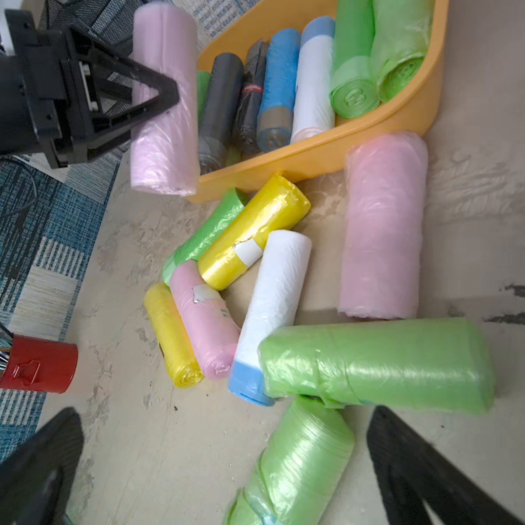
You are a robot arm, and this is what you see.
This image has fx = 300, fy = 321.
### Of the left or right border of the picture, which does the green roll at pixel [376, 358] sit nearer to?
right

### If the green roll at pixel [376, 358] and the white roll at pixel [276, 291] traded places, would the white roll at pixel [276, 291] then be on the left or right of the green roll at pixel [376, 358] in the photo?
right

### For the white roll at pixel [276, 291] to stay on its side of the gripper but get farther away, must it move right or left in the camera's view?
right

